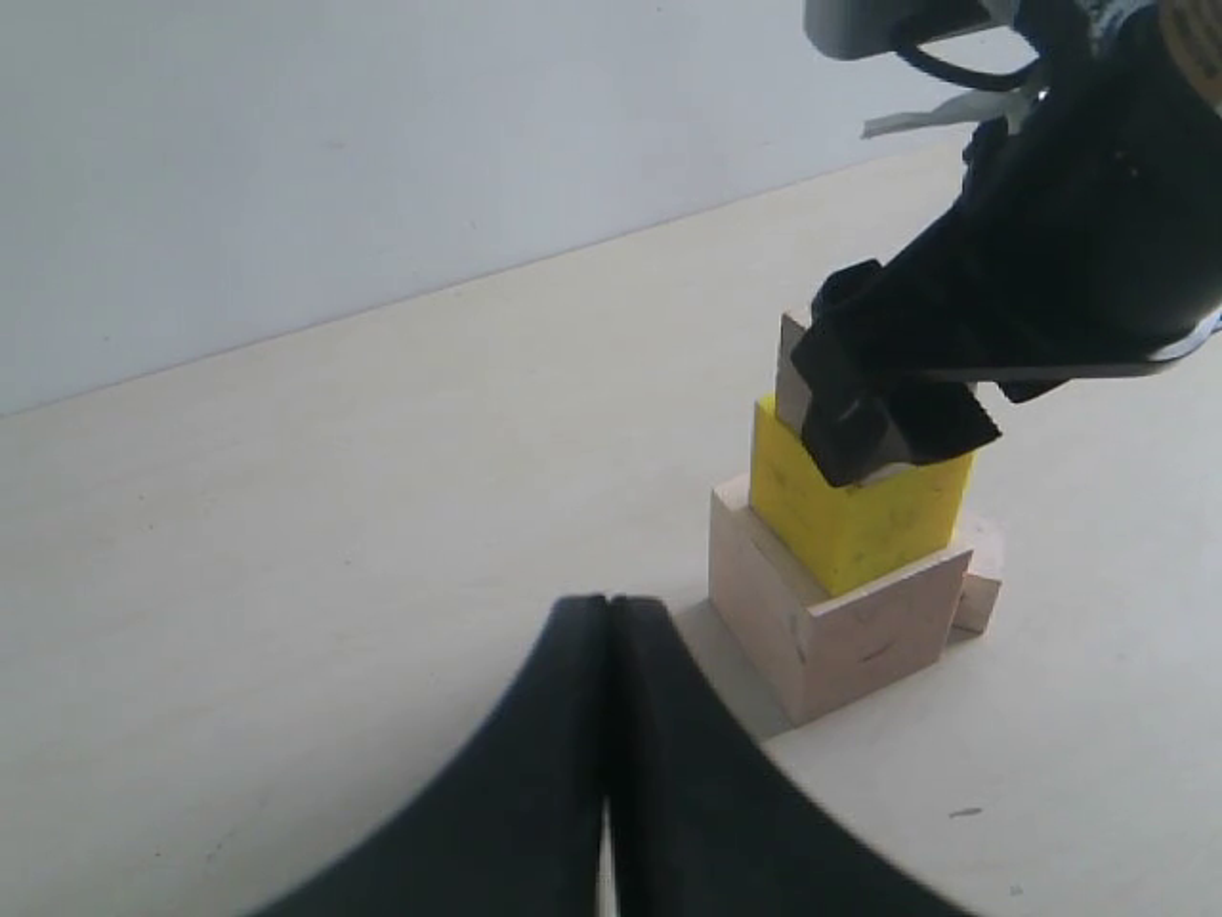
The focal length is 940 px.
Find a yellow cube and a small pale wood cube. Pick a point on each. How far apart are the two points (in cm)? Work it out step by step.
Yellow cube: at (850, 533), depth ≈ 34.8 cm
Small pale wood cube: at (825, 650), depth ≈ 38.5 cm
Gap across the image ≈ 5.2 cm
Depth gap = 38.5 − 34.8 = 3.7 cm
Total distance = √(gap across the image² + depth gap²) = √(5.2² + 3.7²) = 6.4 cm
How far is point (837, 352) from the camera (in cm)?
28.8
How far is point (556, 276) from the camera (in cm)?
70.2
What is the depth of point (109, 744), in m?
0.43
